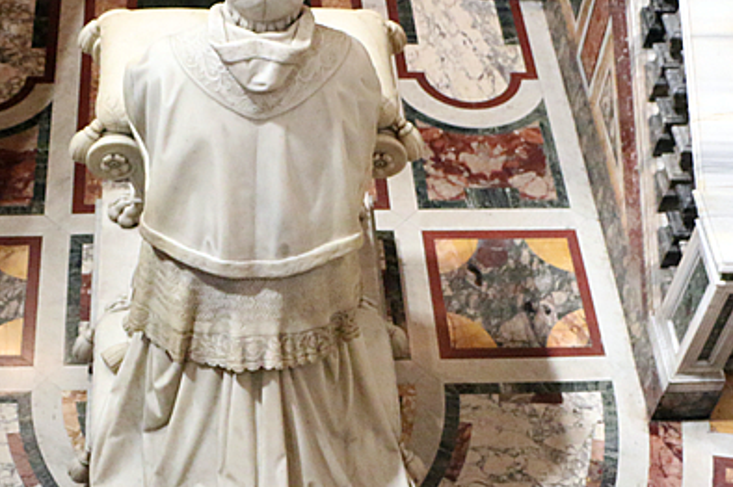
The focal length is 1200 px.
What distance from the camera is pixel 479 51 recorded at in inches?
236

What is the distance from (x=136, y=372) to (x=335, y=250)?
82cm

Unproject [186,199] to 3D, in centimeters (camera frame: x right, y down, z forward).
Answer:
(-42, -10, 281)

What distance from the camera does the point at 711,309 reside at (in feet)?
14.1

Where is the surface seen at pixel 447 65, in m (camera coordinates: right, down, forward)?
(0.38, -0.84, 5.89)

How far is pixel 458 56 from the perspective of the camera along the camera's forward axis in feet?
19.5

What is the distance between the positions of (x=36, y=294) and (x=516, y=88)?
2482 mm

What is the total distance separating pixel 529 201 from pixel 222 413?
2.52 meters

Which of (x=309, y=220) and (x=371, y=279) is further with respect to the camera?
(x=371, y=279)

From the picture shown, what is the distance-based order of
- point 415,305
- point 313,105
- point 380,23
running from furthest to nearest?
point 415,305, point 380,23, point 313,105

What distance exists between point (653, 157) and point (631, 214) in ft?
1.04

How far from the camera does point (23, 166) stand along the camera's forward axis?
5194 millimetres

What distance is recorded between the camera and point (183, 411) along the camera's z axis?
3.21 meters

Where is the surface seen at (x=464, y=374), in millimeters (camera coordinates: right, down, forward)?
(376, 514, 4717)

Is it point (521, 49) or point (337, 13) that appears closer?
point (337, 13)

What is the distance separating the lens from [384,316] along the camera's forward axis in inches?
174

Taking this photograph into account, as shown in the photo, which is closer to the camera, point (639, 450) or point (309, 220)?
point (309, 220)

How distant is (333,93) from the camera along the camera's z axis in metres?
2.74

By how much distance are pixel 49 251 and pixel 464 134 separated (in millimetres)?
1961

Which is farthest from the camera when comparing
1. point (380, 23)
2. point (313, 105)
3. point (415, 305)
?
point (415, 305)

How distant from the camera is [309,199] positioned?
9.26 ft

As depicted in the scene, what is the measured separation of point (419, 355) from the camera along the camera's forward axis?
15.6ft

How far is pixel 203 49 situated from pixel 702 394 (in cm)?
271
